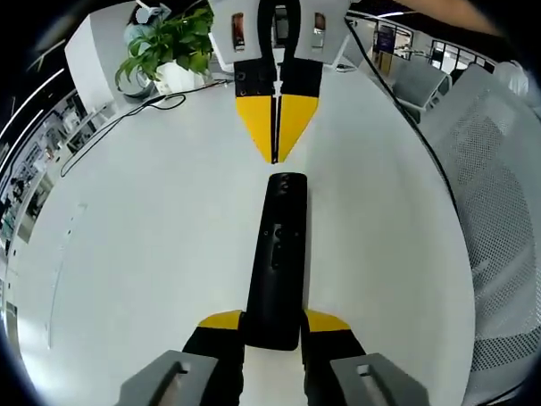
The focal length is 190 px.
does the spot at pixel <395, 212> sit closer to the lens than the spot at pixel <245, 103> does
no
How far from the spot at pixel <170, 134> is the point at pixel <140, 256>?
23.6 centimeters
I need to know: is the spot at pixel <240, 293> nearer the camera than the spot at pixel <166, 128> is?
yes
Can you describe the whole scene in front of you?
A long black object that looks like a remote control is held between yellow-tipped fingers at the bottom of the view, above a white table. Another gripper with yellow tips reaches in from the top. A potted green plant, black cables and grey mesh chairs are around the table, with more of the room behind.
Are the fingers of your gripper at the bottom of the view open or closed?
Partly open, around a black object.
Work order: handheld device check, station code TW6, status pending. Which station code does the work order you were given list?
The work order lists station code TW6.
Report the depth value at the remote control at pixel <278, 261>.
12.9 centimeters
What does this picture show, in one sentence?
Two yellow-tipped grippers face each other over a white table, with a long black device held by the nearer one.
